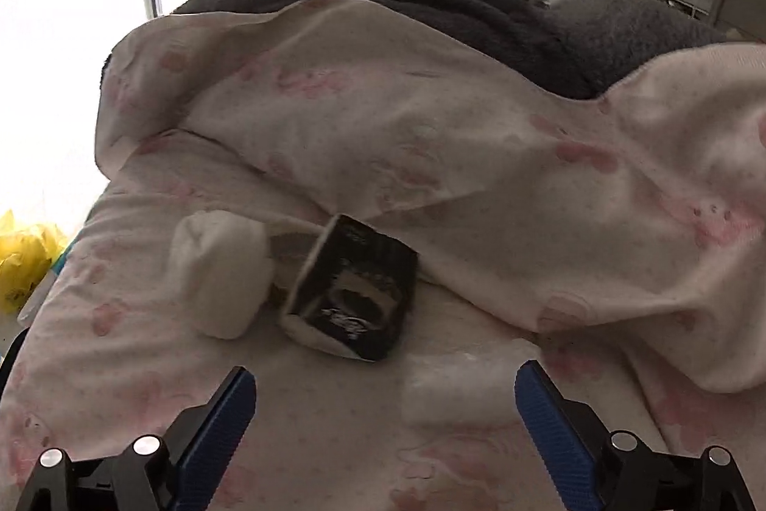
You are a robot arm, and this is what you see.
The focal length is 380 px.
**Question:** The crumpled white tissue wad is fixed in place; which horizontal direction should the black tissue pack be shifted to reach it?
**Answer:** left

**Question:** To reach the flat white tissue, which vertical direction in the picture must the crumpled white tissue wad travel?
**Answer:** down

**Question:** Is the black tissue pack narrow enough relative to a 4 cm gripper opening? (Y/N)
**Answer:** N.

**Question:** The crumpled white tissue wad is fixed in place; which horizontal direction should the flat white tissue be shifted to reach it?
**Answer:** left

